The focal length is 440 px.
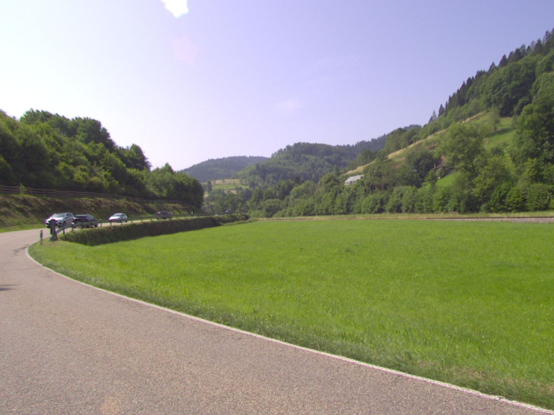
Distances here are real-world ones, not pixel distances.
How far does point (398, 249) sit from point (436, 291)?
47.1 ft

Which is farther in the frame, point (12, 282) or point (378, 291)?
point (378, 291)

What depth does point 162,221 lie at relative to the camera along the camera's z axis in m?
80.4

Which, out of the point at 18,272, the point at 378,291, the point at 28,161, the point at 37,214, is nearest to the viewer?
the point at 18,272

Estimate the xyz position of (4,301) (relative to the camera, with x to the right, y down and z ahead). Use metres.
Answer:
(-5.07, 1.73, 8.69)

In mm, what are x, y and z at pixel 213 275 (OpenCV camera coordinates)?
(-2768, 2917, 19604)

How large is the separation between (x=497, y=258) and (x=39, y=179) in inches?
2743

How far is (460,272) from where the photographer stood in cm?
1831

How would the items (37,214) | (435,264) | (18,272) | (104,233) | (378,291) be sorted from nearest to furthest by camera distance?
(18,272)
(378,291)
(435,264)
(104,233)
(37,214)

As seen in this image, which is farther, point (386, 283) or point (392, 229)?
point (392, 229)

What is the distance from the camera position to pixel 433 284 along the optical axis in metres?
16.1

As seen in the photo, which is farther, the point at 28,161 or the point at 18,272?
the point at 28,161

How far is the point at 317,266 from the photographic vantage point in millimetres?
23548

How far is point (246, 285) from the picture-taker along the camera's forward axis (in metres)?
16.8

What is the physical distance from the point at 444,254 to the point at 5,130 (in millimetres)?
70261

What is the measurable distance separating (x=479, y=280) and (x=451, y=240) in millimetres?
16403

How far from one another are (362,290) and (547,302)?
622 cm

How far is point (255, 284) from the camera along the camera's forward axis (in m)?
17.3

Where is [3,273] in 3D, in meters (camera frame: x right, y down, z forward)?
(-7.91, 1.89, 13.53)

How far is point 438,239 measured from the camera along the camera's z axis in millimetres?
33028

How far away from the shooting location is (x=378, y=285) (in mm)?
16622

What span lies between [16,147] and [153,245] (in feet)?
110

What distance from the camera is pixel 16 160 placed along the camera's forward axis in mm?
69723
